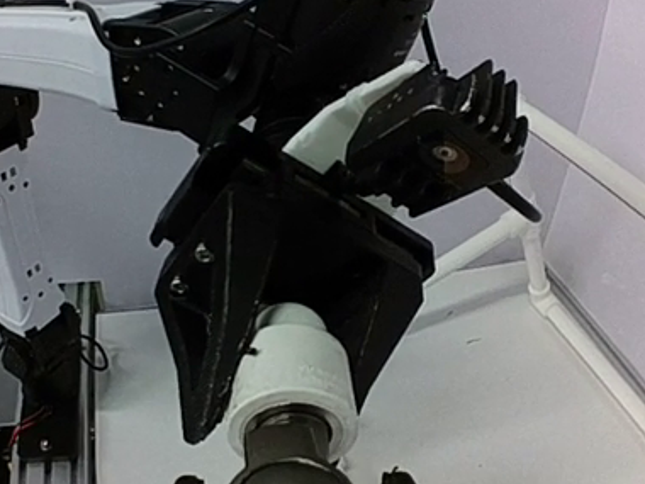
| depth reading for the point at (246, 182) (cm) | 20 |
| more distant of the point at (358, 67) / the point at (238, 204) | point at (358, 67) |
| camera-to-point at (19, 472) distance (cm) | 55 |
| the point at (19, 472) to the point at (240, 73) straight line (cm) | 53 |
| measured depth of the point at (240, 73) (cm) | 26 |
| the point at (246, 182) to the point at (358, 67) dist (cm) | 8 |
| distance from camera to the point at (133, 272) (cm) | 81 |
